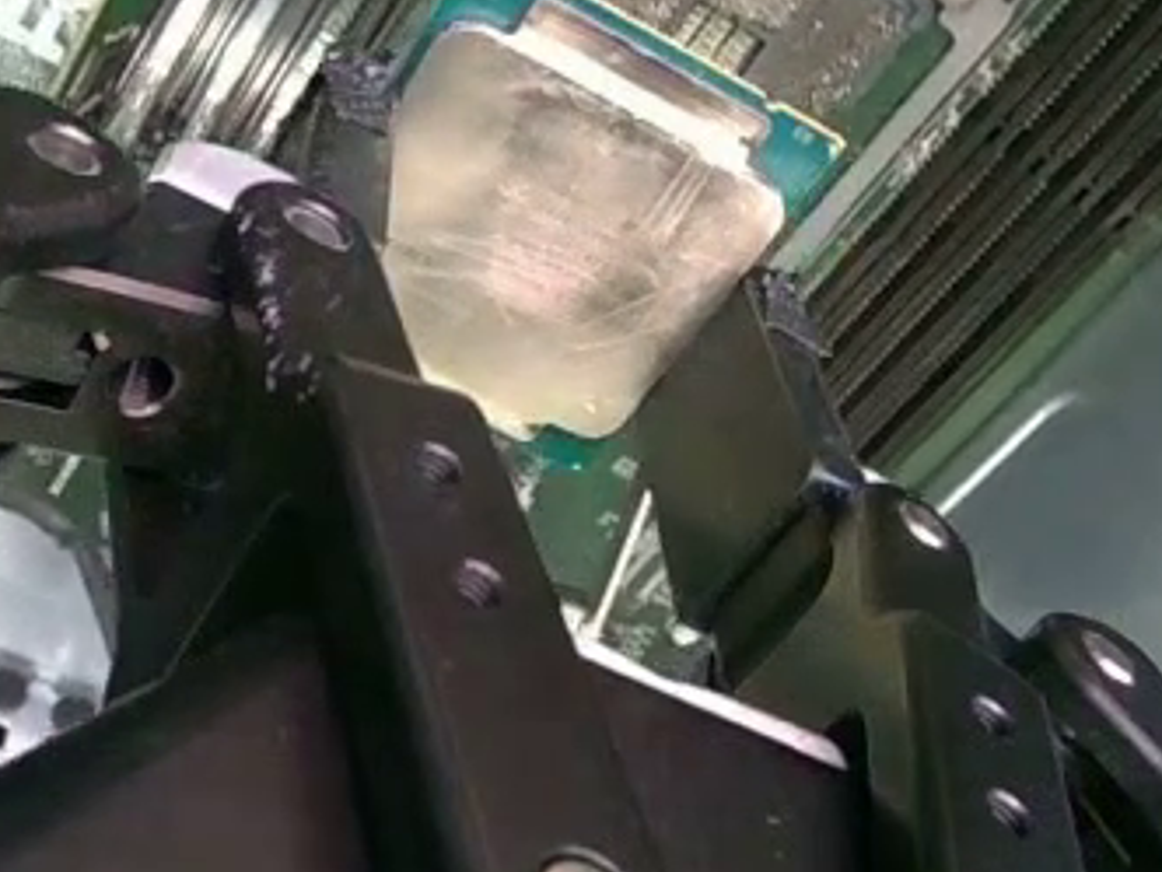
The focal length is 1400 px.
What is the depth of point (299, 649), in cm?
7.7
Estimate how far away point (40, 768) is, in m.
0.06
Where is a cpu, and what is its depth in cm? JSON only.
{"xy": [586, 232], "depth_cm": 14.6}
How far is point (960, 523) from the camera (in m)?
0.26
